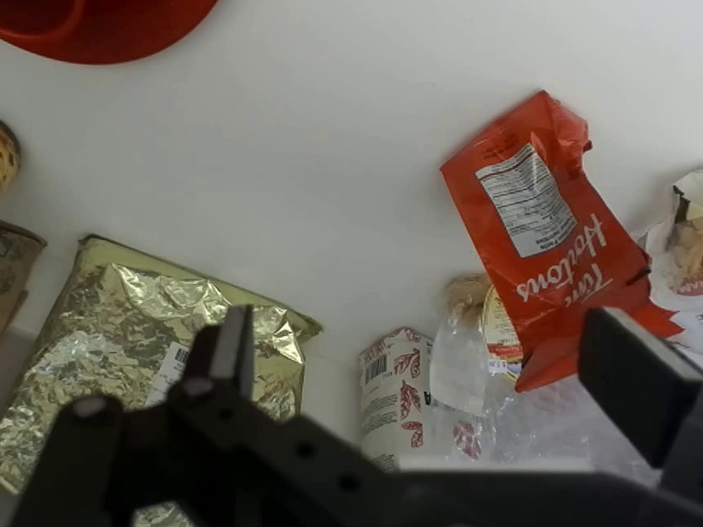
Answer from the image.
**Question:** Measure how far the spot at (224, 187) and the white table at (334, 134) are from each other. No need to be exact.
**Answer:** Roughly 5 in.

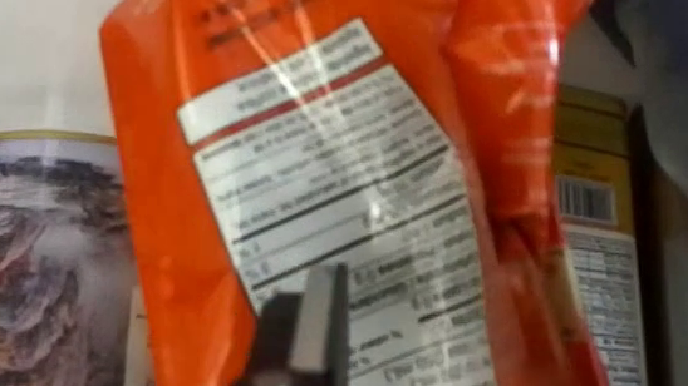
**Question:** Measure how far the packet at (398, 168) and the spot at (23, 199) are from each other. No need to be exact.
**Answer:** Roughly 7 in.

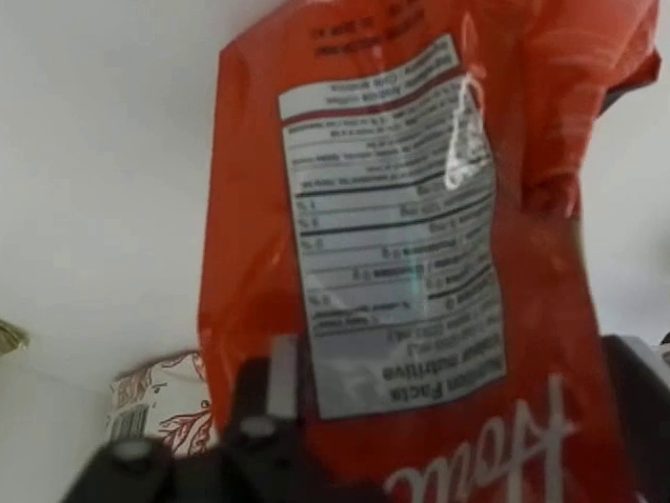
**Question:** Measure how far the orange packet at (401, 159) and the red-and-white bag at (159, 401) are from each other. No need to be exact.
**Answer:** Roughly 11 in.

